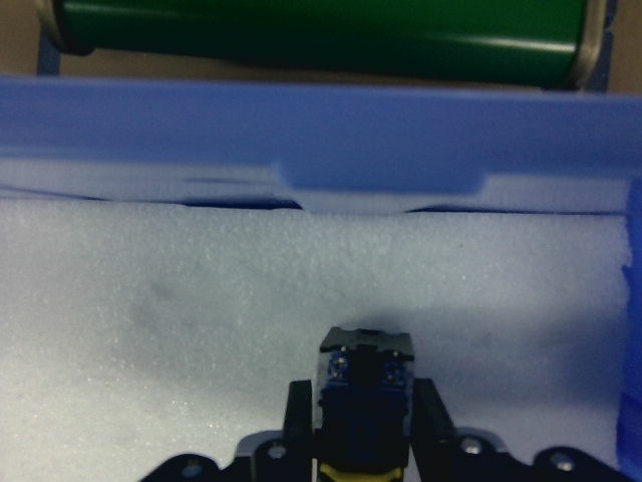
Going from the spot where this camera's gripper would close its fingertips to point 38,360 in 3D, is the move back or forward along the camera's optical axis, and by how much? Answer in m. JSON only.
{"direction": "forward", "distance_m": 0.019}

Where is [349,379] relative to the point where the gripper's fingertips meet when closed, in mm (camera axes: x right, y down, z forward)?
(-5, -18, -25)

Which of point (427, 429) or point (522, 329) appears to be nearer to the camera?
point (427, 429)

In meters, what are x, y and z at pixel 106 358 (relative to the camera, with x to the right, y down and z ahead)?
(-0.083, 0.045, 0.178)

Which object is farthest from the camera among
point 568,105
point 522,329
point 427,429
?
point 522,329

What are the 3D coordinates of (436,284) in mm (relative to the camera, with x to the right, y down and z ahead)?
(42, 16, 175)

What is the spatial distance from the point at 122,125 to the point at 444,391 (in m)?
0.151

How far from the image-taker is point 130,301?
0.582 ft

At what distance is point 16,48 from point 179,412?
6.79 inches

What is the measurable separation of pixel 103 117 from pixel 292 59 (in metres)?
0.089

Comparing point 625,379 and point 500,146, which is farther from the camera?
point 625,379

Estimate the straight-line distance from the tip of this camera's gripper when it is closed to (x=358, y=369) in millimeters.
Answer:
31

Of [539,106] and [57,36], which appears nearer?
[539,106]

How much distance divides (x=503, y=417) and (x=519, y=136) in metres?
0.142

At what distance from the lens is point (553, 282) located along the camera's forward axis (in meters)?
0.174

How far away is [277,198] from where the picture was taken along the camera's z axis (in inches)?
5.43

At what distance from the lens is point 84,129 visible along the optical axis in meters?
0.066

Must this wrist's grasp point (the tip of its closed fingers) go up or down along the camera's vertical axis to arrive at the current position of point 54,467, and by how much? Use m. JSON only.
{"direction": "down", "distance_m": 0.030}

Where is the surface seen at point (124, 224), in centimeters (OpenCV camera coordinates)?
(-7.5, -0.7, 17.6)

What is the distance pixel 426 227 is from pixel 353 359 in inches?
2.43

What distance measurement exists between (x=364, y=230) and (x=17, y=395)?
149 millimetres

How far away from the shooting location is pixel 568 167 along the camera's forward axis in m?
0.066

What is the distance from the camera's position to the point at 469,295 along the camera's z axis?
17.4cm

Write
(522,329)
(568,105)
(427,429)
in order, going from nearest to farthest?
(568,105), (427,429), (522,329)

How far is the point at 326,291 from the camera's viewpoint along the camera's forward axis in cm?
17.5

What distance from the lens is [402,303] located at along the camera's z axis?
175 mm

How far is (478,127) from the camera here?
66mm
